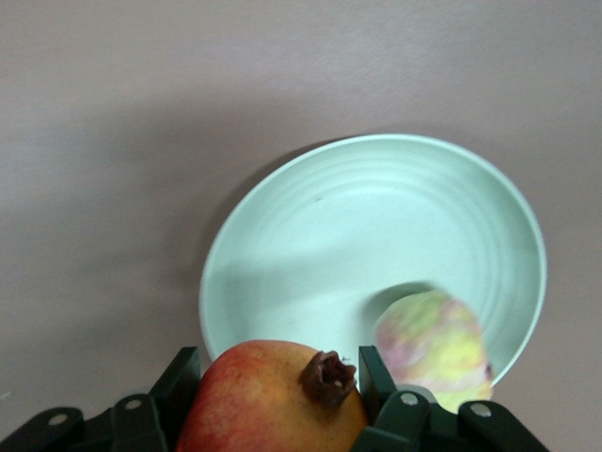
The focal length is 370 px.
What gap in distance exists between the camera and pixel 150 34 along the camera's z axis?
0.202 meters

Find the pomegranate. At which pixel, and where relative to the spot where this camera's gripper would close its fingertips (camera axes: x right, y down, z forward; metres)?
(274,400), offset (0.002, -0.007, -0.053)

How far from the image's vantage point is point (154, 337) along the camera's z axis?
0.265 metres

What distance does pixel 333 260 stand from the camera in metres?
0.248

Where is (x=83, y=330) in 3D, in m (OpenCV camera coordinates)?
(-0.159, 0.074, 0.260)

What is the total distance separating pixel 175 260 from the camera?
246mm

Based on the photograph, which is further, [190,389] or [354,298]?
[354,298]

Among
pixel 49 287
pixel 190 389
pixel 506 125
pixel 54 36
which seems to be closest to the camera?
pixel 190 389

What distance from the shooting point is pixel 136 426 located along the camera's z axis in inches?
3.88

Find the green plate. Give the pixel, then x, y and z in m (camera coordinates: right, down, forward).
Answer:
(376, 227), at (0.049, 0.000, 0.242)

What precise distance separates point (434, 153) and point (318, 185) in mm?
72

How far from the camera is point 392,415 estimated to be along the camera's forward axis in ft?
0.336

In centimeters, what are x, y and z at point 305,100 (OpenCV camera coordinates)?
(0.1, -7.6, 21.7)

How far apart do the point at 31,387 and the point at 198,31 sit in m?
0.283

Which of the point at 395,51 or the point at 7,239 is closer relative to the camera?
the point at 395,51

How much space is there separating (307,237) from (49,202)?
0.545ft

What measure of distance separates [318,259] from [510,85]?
0.527 feet

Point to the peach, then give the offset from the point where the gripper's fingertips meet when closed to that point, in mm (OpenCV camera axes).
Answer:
(435, 351), offset (84, 10, 38)

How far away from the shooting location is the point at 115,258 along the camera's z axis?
244 mm

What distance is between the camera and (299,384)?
0.388 ft
